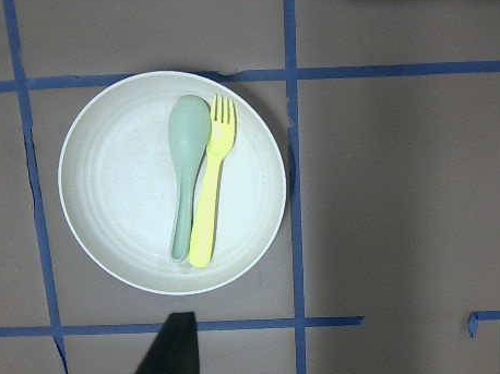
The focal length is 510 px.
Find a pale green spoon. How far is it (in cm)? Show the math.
Position in the image: (190, 122)
Opposite edges: (189, 96), (189, 240)
Size in pixels = 240 − 96 = 144 px
Physical size ≈ 13.1 cm
Distance from the camera = focal length × physical size / size in pixels = 510 × 13.1 / 144 = 46.4 cm
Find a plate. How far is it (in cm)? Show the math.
Position in the image: (118, 190)
Opposite edges: (58, 182), (285, 182)
Size in pixels = 285 − 58 = 227 px
Physical size ≈ 19.9 cm
Distance from the camera = focal length × physical size / size in pixels = 510 × 19.9 / 227 = 44.7 cm
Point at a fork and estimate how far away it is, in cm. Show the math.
Position in the image: (222, 139)
Opposite edges: (200, 267), (226, 98)
Size in pixels = √((226 − 200)² + (267 − 98)²) = 171 px
Physical size ≈ 15.5 cm
Distance from the camera = focal length × physical size / size in pixels = 510 × 15.5 / 171 = 46.2 cm
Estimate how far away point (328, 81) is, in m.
0.452
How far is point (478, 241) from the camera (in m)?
0.484
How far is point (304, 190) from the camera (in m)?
0.476
